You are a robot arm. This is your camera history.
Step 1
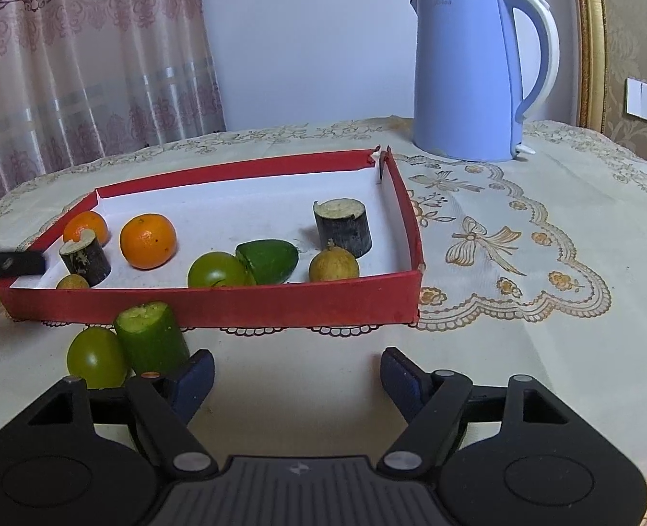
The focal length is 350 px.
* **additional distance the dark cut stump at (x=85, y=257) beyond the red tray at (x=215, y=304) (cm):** 5
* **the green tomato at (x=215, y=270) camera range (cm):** 19
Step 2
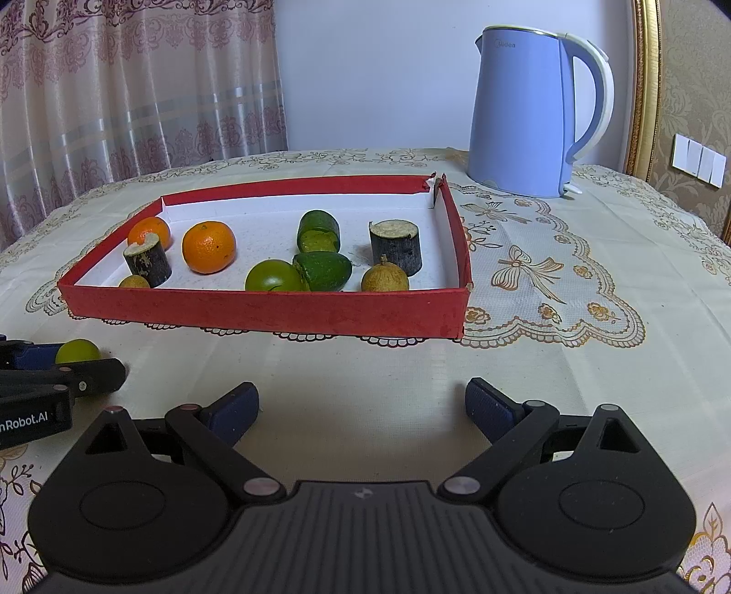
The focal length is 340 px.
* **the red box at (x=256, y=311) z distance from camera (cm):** 18
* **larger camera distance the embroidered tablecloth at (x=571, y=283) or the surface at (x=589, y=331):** embroidered tablecloth at (x=571, y=283)
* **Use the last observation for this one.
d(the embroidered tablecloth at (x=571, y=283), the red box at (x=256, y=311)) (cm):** 22
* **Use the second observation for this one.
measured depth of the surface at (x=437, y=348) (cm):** 18
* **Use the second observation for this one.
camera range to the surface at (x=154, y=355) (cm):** 18
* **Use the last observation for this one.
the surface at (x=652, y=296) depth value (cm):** 21
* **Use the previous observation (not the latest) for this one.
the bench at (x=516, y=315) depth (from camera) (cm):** 18
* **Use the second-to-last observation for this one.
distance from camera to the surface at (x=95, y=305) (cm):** 19
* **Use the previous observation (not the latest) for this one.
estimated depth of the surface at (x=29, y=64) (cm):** 62
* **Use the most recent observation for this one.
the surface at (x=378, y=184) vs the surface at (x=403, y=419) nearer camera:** surface at (x=403, y=419)
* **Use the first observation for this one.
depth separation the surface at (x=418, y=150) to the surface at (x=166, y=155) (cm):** 8
